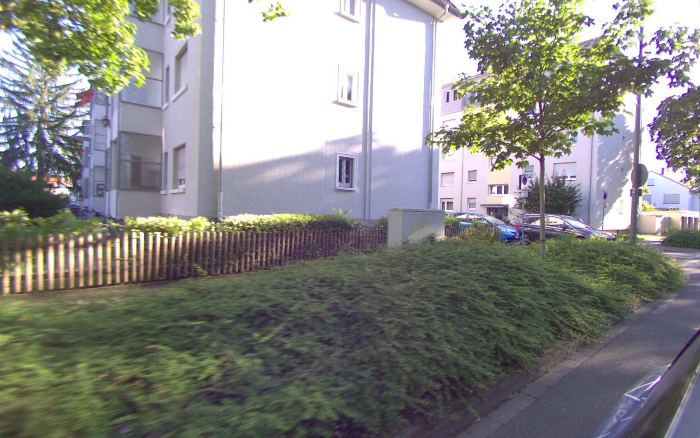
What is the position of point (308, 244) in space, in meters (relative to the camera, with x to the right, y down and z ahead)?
(-0.85, 0.65, 8.42)

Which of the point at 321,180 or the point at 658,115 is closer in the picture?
the point at 321,180

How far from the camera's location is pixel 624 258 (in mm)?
7983

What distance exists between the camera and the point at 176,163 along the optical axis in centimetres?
1261

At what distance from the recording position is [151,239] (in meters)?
6.46

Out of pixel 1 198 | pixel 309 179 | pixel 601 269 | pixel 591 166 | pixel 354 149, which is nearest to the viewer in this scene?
pixel 601 269

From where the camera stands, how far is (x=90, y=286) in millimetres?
5862

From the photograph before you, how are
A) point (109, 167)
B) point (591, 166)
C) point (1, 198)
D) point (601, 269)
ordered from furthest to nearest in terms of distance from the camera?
1. point (591, 166)
2. point (1, 198)
3. point (109, 167)
4. point (601, 269)

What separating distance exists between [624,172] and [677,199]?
37784 millimetres

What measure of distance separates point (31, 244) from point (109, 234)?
96 cm

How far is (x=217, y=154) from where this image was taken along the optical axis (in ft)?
34.1

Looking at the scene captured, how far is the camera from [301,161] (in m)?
12.1

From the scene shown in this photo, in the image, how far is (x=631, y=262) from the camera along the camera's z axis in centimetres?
788

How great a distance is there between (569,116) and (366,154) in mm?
7998

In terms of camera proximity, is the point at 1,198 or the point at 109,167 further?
the point at 1,198

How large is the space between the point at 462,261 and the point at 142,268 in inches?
202

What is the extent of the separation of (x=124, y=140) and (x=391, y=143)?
10007 millimetres

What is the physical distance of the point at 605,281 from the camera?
6653mm

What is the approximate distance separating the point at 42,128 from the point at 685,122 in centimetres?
6599

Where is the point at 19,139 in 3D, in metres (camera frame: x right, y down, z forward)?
(-39.72, -8.82, 44.05)

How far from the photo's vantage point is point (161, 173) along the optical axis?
547 inches

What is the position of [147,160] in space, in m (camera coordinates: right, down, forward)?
(-7.47, -1.99, 13.66)
